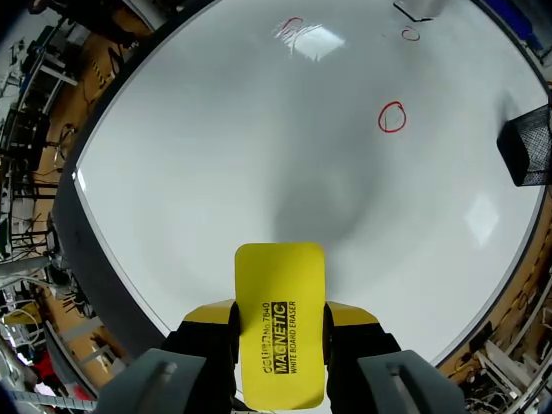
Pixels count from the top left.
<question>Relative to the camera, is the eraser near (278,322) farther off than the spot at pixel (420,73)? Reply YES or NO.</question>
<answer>NO.</answer>
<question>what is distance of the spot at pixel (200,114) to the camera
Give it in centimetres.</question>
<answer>19.6</answer>
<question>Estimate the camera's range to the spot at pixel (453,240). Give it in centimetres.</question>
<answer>15.6</answer>
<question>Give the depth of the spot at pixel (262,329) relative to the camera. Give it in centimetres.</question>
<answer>9.4</answer>
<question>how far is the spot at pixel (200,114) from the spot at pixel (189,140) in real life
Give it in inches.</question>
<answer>1.2</answer>
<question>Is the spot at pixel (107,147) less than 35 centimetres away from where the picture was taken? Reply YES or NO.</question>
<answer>YES.</answer>
